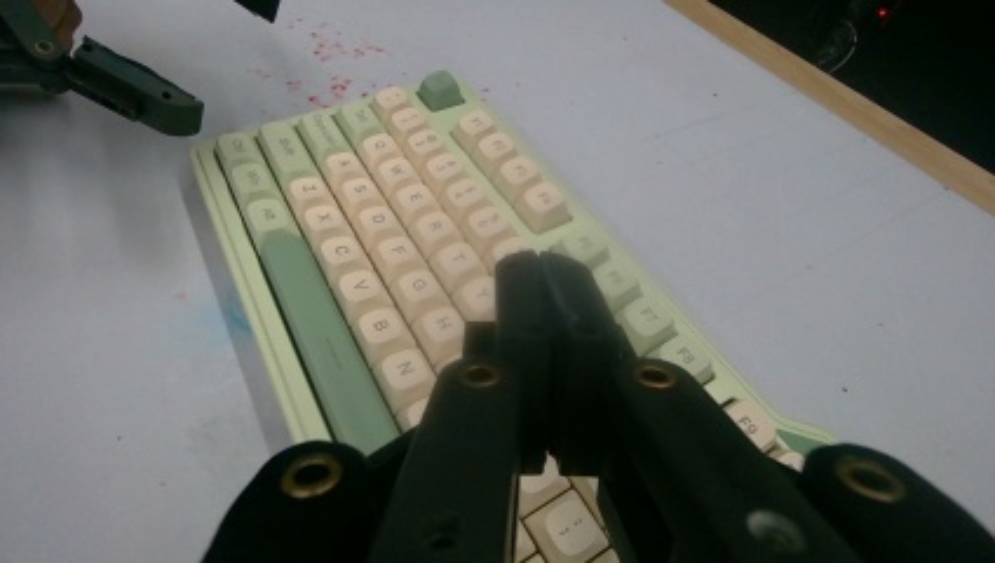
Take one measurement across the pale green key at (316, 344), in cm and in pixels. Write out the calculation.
True size ≈ 1.7 cm
Endpoints: (298, 353), (347, 330)
Size in the image = √((347 - 298)² + (353 - 330)²) = 54 px
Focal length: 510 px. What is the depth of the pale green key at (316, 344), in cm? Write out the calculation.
Distance from the camera = focal length × true size / size in the image = 510 × 1.7 / 54 = 16.1 cm
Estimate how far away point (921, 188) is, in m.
0.323
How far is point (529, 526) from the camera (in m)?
0.142
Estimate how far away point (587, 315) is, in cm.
8.3
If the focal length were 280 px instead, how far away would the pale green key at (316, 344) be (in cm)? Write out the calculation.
Distance from the camera = focal length × true size / size in the image = 280 × 1.7 / 54 = 8.8 cm
